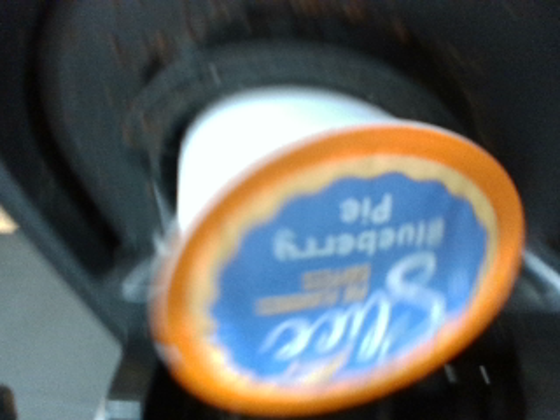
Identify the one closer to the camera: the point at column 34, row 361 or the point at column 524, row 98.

the point at column 524, row 98

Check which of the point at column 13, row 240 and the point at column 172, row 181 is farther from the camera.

the point at column 13, row 240

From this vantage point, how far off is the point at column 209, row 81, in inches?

3.0 inches

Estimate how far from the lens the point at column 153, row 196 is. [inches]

4.3 inches

